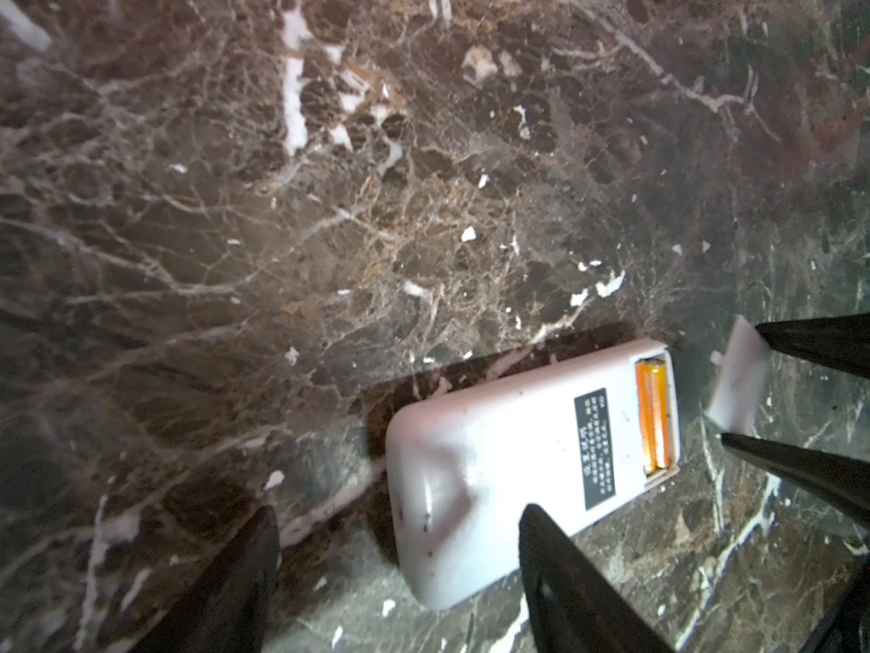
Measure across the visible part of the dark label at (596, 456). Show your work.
Actual span ~ 3.7 cm
Edge pixels: (590, 393), (601, 502)
Span in pixels = sqrt((601 - 590)**2 + (502 - 393)**2) = 110 px
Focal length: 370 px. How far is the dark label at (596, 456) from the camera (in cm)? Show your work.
Distance from the camera = focal length * actual span / span in pixels = 370 * 3.7 / 110 = 12.4 cm
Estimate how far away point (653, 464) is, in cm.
14.6
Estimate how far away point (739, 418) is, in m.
0.166
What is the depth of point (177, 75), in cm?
9.1
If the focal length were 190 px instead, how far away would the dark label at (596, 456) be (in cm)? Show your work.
Distance from the camera = focal length * actual span / span in pixels = 190 * 3.7 / 110 = 6.4 cm
